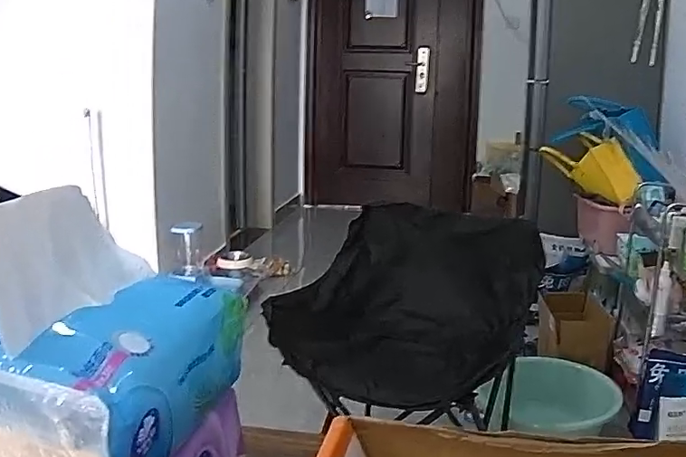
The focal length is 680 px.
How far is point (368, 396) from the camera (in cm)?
132.5
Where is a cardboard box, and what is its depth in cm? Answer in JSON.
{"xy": [577, 328], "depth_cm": 207.2}
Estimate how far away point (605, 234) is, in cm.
243.3
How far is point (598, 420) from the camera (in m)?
1.679
